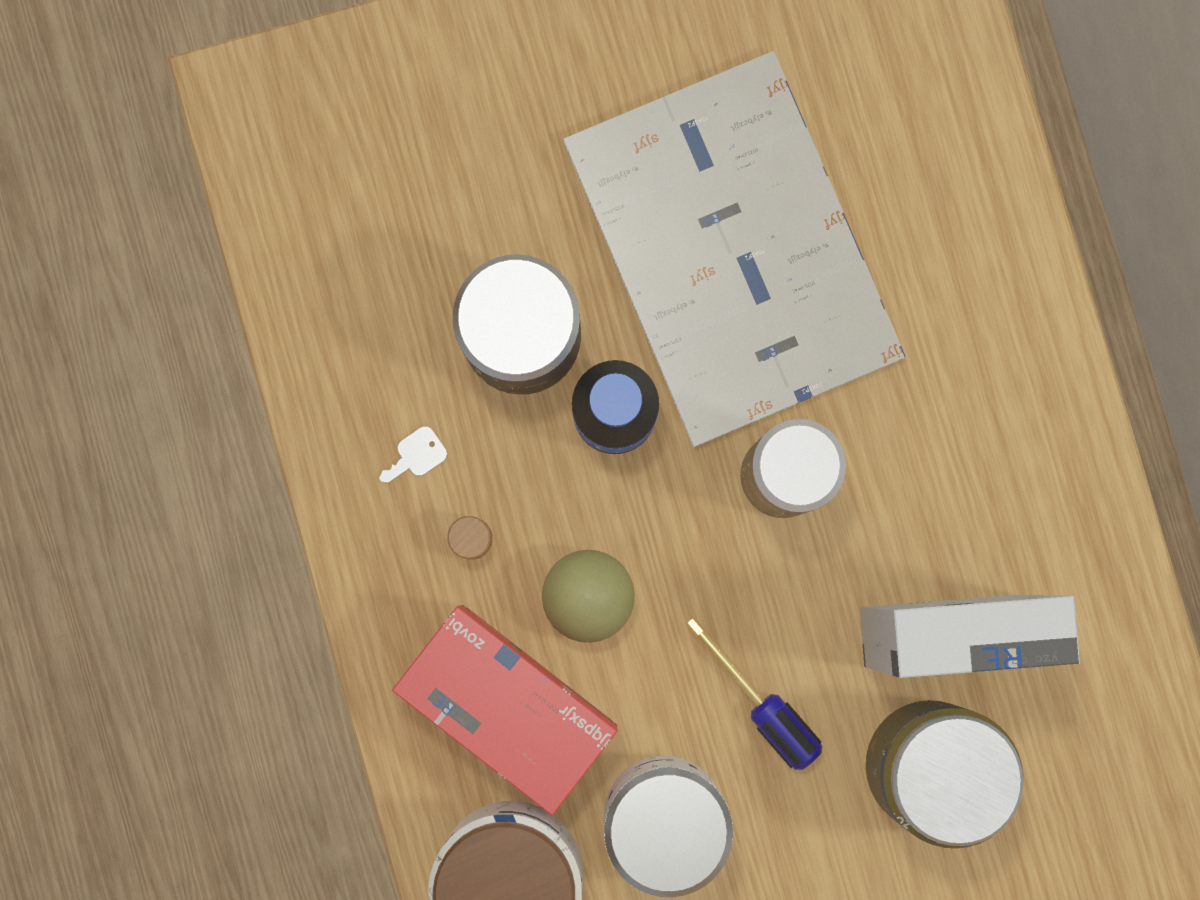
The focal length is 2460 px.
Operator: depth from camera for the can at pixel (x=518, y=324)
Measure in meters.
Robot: 1.42 m
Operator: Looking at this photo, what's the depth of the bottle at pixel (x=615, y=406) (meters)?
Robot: 1.42 m
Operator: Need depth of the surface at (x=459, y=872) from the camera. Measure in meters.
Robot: 1.40 m
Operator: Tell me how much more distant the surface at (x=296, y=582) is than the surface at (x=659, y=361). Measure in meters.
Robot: 0.68 m
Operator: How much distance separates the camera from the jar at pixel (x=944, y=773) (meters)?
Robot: 1.39 m
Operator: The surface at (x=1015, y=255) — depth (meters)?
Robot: 1.54 m
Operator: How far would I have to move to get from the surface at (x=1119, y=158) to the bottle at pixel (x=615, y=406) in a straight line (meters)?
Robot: 0.86 m
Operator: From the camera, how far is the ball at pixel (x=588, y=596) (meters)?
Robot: 1.47 m
